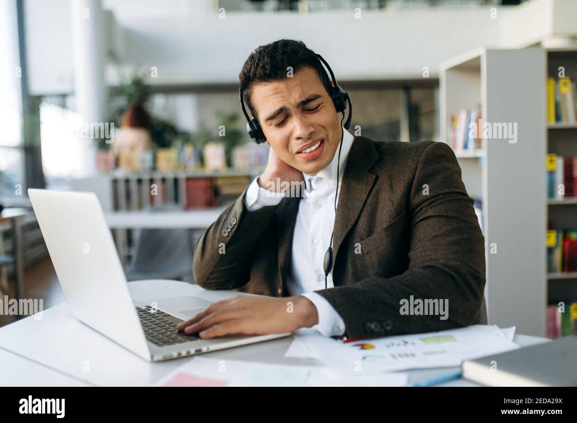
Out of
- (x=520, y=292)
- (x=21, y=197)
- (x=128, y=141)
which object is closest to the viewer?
(x=520, y=292)

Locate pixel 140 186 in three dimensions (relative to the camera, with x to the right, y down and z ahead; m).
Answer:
(-1.46, -0.25, 5.07)

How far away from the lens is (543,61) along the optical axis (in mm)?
3037

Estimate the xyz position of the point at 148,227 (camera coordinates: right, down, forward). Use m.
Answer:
(-1.16, 0.13, 4.26)

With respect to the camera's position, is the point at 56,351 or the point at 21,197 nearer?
the point at 56,351

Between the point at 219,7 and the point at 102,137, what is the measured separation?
270 centimetres

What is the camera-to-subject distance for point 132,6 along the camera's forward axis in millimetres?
7230

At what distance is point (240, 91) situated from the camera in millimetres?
1565

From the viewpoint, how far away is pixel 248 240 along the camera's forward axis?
59.2 inches

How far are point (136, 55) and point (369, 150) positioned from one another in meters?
6.15

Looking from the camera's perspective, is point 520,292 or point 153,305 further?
point 520,292

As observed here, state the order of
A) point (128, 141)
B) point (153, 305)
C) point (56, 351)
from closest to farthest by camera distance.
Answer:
point (56, 351), point (153, 305), point (128, 141)

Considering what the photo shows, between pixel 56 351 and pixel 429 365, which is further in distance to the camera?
pixel 56 351

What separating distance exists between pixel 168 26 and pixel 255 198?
20.1ft

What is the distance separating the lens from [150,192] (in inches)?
200

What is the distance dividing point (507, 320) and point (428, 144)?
1.99m

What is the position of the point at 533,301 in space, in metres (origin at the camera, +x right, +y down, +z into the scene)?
(1.46, 0.54, 3.05)

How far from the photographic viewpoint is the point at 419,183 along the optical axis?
4.44 feet

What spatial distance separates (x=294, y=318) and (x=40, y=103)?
253 inches

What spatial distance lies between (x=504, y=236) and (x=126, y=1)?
20.7 feet

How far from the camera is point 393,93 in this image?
7.59 metres

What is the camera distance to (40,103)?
21.1 ft

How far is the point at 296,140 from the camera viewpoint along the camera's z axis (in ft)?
4.64
